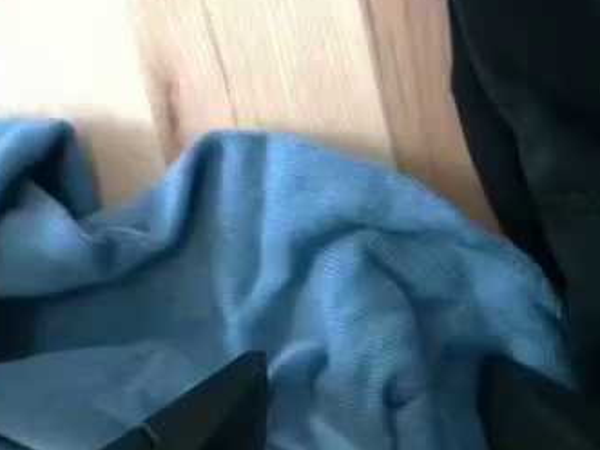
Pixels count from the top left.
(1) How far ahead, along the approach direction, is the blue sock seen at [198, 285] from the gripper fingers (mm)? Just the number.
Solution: 11
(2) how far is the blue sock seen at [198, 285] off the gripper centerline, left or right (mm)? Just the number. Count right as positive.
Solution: -35
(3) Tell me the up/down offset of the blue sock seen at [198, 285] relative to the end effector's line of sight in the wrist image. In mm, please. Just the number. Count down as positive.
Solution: -17
